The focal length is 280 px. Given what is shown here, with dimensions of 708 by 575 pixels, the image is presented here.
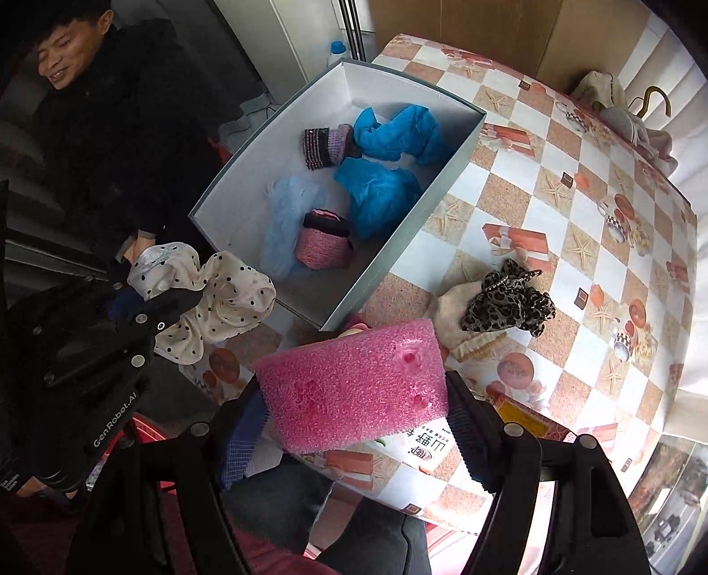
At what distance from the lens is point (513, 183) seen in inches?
12.22

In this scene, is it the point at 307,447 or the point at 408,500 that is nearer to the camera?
the point at 307,447

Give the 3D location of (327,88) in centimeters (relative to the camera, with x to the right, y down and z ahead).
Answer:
(-3.7, -26.8, 30.0)

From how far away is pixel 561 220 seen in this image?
29.1cm

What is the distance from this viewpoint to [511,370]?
27.5 cm

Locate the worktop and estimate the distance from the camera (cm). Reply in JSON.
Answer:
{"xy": [556, 211], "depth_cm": 29.4}

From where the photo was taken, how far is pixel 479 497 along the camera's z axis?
9.60 inches

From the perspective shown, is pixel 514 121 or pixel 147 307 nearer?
pixel 147 307

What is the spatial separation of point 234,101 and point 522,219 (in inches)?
47.84

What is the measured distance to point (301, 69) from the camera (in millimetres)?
796

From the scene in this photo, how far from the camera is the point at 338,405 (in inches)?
3.81

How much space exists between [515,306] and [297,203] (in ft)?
0.866

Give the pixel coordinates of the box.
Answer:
(400, 251)

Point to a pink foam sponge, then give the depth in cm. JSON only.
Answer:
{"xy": [355, 390], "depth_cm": 9.8}

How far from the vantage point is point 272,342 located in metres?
0.325

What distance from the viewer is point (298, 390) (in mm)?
98

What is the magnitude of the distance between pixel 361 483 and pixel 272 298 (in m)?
0.254

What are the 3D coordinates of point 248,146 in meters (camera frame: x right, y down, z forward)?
(-0.121, -0.163, 0.272)

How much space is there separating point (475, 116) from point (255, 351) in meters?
0.383

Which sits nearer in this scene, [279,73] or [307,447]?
[307,447]
